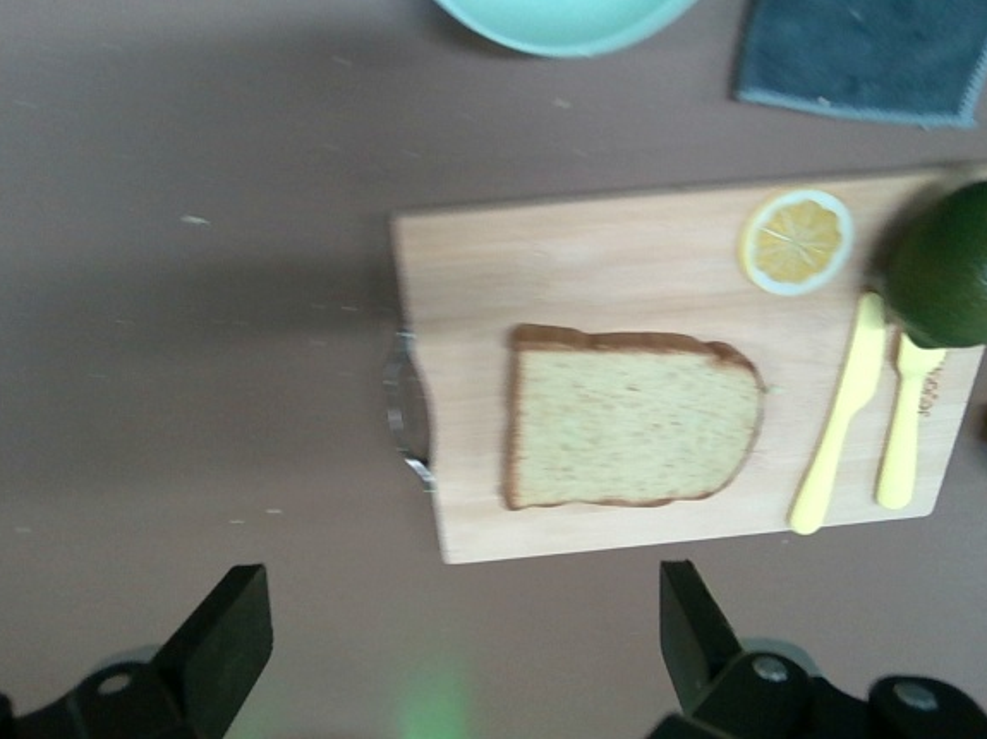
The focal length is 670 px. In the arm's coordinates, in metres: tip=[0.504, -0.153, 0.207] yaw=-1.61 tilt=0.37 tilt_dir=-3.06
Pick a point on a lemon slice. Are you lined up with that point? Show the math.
Lemon slice: at (797, 240)
Where the gripper would land: (465, 264)
Offset right in the picture ≈ 0.173 m
Offset up in the picture ≈ 0.010 m
Picture right, in the arm's axes = (cos(yaw), sin(yaw)) = (cos(-1.61), sin(-1.61)) = (-0.039, -0.999)
Picture up, in the arm's axes = (-sin(yaw), cos(yaw)) = (0.999, -0.039)
Move = offset right · picture right + offset up · picture up = 0.173 · (-0.039, -0.999) + 0.010 · (0.999, -0.039) = (0.003, -0.173) m
New position = tip + move = (0.504, -0.153) + (0.003, -0.173) = (0.507, -0.326) m
Length of the move = √(0.003² + (-0.173)²) = 0.173 m
Lined up (within 0.02 m)? 0.173 ≥ 0.02, so no
